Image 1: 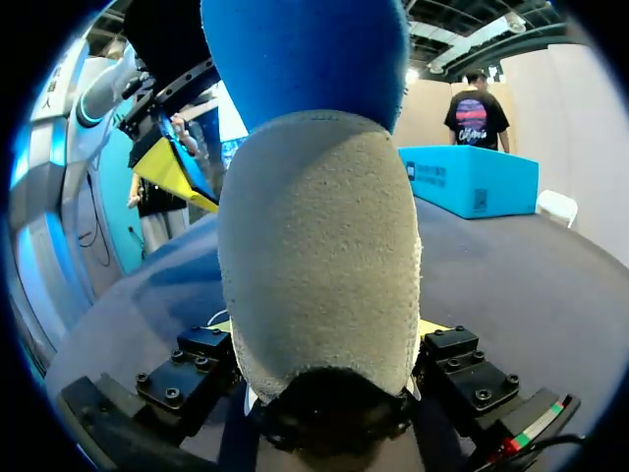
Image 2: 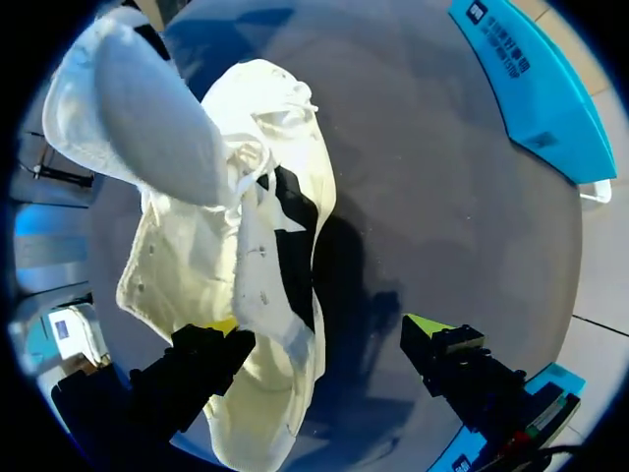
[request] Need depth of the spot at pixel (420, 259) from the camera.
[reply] ~0.171 m
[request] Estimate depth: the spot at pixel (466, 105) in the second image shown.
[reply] ~0.167 m
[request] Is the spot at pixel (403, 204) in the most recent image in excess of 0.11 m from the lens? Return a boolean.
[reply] True
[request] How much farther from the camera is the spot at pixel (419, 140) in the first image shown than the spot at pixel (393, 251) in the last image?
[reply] 1.804 m
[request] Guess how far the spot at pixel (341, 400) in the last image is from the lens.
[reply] ~0.174 m
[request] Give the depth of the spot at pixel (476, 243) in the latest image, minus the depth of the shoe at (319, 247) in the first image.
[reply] 0.120 m
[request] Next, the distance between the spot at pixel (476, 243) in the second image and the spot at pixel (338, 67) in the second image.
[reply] ~0.234 m
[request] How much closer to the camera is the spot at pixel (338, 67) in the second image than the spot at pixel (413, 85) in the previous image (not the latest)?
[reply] 1.550 m
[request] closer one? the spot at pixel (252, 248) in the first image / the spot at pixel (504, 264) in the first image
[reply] The spot at pixel (252, 248) in the first image
